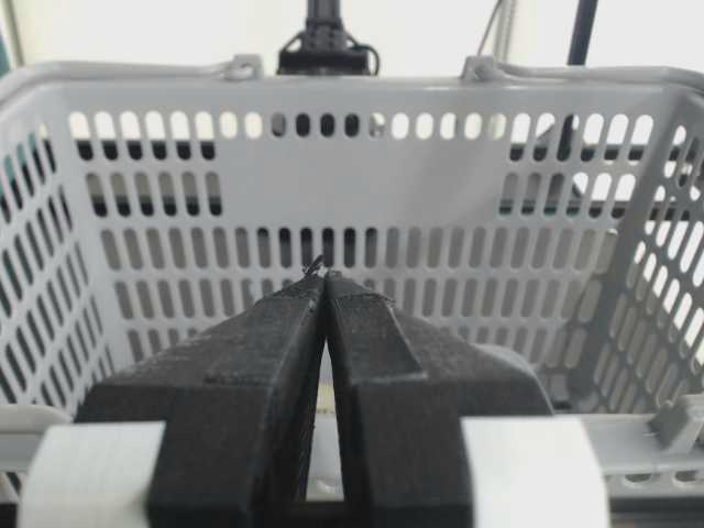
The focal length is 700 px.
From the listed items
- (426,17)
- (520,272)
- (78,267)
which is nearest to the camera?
(78,267)

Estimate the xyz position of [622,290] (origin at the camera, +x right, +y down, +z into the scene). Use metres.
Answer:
(0.206, 0.023, 0.508)

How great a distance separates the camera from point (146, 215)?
1.652 feet

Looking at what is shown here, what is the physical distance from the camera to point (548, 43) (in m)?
1.243

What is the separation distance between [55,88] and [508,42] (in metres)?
0.990

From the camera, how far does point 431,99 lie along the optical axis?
41.7 cm

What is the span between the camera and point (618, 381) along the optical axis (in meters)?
0.507

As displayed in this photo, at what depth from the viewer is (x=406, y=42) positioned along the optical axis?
1196 millimetres

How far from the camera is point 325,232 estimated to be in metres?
0.503

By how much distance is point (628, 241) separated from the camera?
0.496 m

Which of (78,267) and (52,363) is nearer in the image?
(52,363)

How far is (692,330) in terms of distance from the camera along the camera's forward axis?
42.9cm

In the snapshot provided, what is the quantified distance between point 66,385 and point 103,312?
0.248ft

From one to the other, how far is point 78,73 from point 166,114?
5.5cm

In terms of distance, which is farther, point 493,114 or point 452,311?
point 452,311

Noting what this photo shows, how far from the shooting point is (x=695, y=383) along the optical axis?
419mm

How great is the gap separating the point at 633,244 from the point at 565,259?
0.155 feet

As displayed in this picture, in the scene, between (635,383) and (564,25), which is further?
(564,25)

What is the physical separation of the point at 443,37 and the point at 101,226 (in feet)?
2.854

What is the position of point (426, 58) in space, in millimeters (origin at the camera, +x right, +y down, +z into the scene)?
(151, -348, 1211)

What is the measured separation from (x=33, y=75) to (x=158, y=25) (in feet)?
2.811

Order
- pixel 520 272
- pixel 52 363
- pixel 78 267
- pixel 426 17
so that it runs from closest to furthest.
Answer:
1. pixel 52 363
2. pixel 78 267
3. pixel 520 272
4. pixel 426 17

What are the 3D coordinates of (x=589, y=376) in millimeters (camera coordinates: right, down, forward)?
(194, 91, 542)
